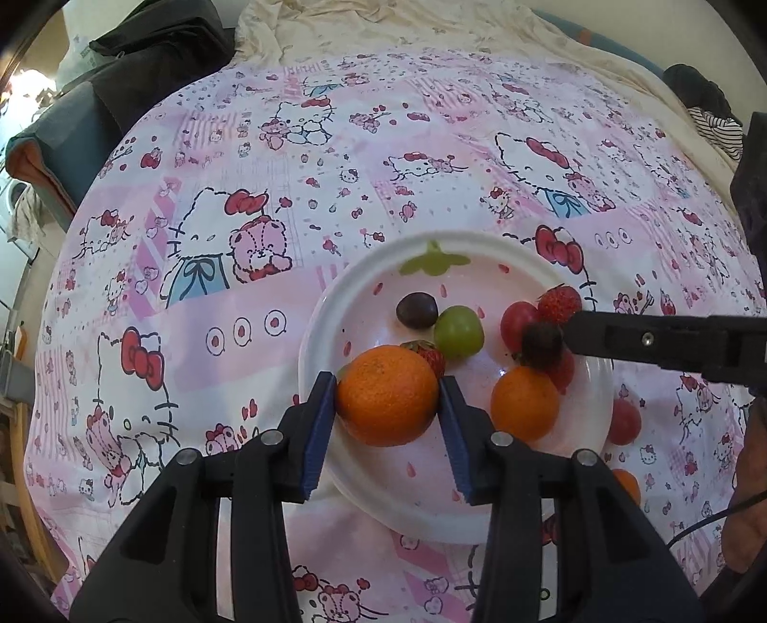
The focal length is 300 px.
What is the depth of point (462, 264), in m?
0.206
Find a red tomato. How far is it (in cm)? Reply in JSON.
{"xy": [520, 312], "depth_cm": 17.5}
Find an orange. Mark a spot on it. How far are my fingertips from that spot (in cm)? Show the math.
Where the fingertips would meet: at (384, 384), depth ≈ 13.1 cm
Orange: at (387, 392), depth ≈ 10.2 cm
Forward = object depth - fingertip depth = 10.2 - 13.1 = -2.9 cm
Right of the fingertips ≈ 0.1 cm
Down from the fingertips ≈ -0.4 cm
Total distance = √(forward² + right² + down²) = √((-2.9)² + 0.1² + (-0.4)²) = 2.9 cm
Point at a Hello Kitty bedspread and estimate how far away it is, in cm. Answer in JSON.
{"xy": [209, 236], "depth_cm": 20.3}
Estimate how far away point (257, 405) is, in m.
0.158
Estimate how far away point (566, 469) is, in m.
0.064
